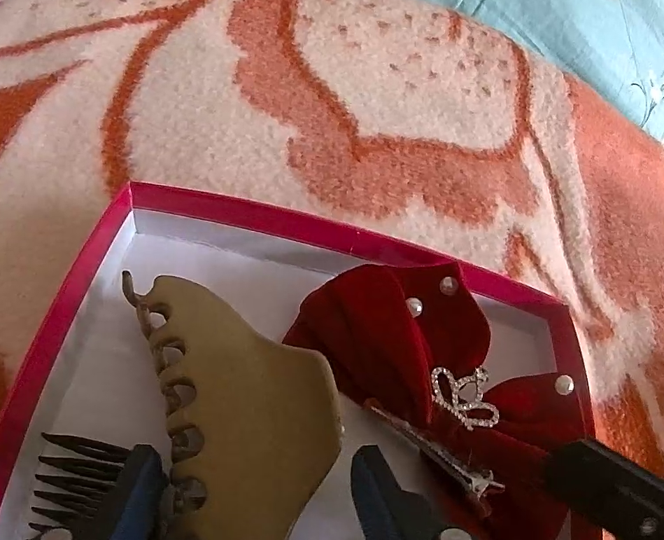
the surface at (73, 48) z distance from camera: 23 centimeters.
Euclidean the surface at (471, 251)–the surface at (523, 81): 20 centimeters.
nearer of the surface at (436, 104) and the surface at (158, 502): The surface at (158, 502).
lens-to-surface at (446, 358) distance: 15 centimeters.
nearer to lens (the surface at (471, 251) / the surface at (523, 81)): The surface at (471, 251).
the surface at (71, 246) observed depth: 16 centimeters.
